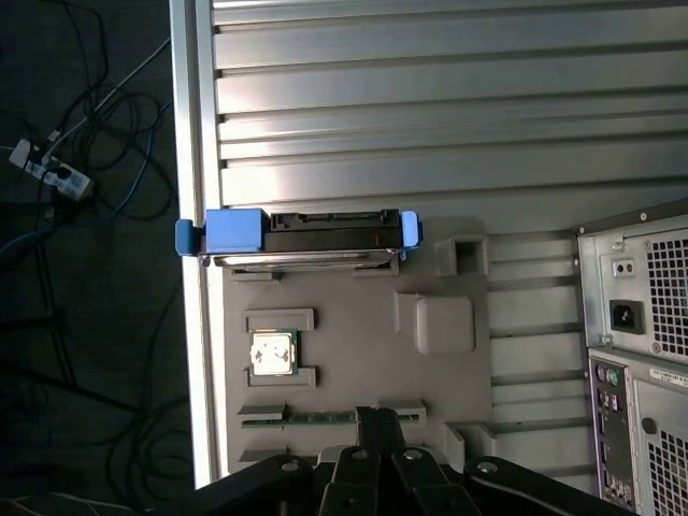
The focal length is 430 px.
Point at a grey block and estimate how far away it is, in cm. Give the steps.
Pixel: (299, 319)
Edges: (244, 319), (314, 319)
Apparent size = 314 - 244 = 70 px
Physical size ≈ 5.6 cm
Distance = focal length * physical size / apparent size = 430 * 5.6 / 70 = 34.4 cm
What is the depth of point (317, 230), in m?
0.20
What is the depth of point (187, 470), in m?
1.15
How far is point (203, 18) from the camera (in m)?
0.37
